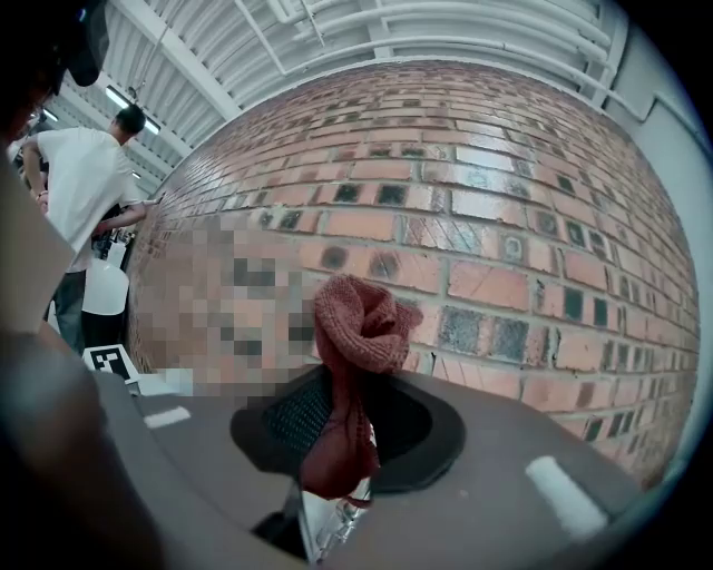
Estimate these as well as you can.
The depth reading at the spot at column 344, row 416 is 3.6 inches.
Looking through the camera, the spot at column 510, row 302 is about 6.6 inches away.
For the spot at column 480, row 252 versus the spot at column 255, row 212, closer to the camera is the spot at column 480, row 252.
